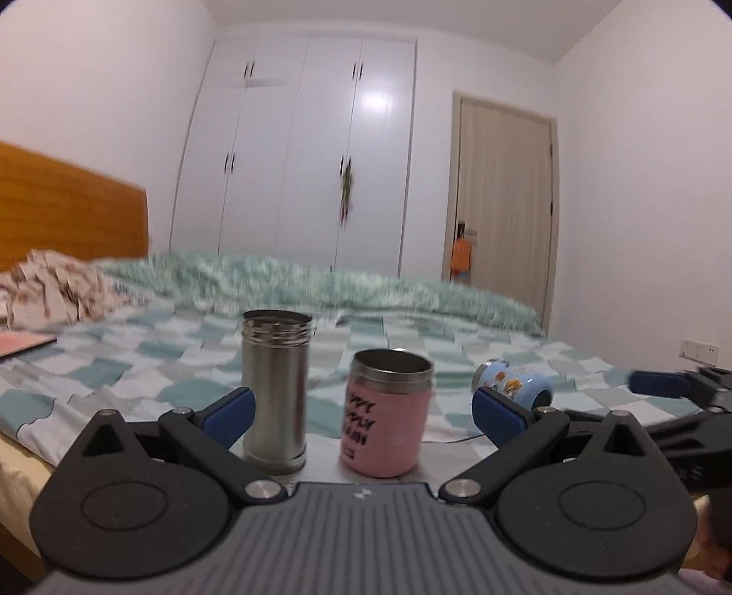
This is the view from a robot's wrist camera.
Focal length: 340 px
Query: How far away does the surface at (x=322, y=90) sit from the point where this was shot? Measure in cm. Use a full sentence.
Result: Along the camera's viewing axis, the surface at (x=322, y=90) is 221.2 cm out.
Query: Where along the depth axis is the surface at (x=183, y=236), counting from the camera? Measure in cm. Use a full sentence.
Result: The estimated depth of the surface at (x=183, y=236) from the camera is 229.9 cm.
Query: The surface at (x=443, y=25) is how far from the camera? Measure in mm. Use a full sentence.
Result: From where the picture was taken, the surface at (x=443, y=25) is about 2085 mm away.
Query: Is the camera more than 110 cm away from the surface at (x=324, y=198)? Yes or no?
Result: Yes
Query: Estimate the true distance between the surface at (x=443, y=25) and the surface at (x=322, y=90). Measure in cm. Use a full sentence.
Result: Measured in 3D, the distance from the surface at (x=443, y=25) to the surface at (x=322, y=90) is 120.2 cm.
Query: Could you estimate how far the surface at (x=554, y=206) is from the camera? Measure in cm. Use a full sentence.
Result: The camera is separated from the surface at (x=554, y=206) by 233.9 cm.
